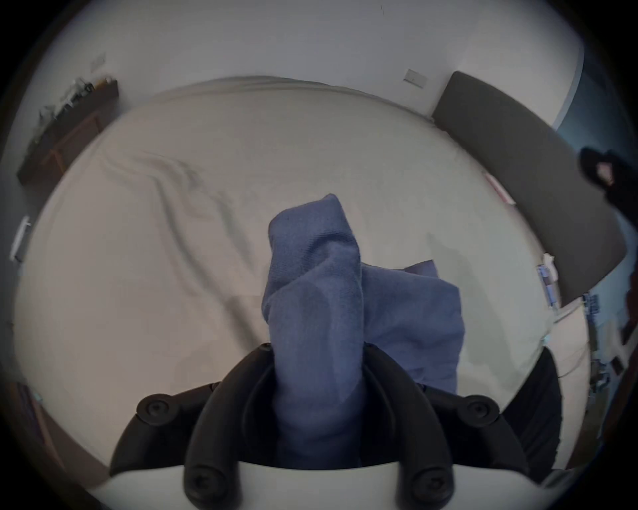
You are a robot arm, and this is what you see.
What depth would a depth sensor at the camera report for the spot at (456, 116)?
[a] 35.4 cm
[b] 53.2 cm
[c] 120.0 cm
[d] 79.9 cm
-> d
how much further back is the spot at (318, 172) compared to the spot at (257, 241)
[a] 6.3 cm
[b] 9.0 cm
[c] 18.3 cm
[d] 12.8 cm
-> b
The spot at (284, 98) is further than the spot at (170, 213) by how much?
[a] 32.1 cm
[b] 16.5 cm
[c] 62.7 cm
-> a
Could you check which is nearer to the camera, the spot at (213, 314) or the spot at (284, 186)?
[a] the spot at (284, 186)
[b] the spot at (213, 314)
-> b
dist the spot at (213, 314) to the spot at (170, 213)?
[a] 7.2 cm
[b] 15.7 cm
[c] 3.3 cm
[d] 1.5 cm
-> b
